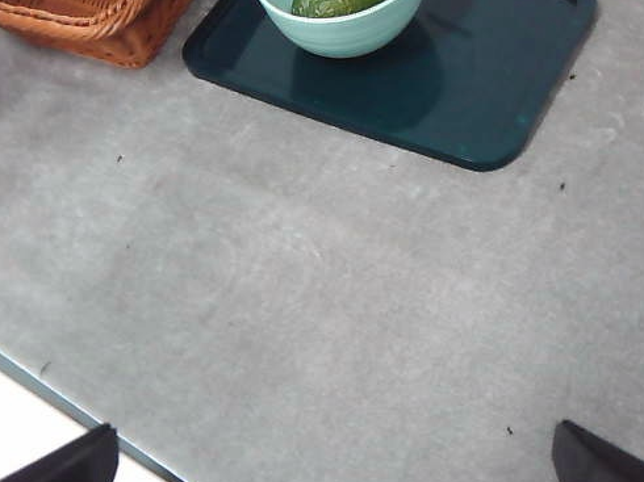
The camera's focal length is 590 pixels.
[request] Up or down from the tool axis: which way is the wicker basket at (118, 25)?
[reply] up
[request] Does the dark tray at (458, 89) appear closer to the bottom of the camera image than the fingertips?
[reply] No.
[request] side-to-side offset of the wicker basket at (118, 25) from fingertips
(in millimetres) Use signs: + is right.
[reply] -146
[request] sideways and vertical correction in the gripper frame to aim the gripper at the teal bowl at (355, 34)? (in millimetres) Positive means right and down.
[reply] +13, -92
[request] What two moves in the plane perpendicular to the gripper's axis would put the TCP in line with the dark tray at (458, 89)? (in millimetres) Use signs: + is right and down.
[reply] +81, -59
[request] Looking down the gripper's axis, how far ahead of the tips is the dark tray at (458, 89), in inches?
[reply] 12.2
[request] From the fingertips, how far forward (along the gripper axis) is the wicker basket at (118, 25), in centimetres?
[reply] 33.7
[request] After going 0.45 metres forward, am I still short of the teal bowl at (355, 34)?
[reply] No.
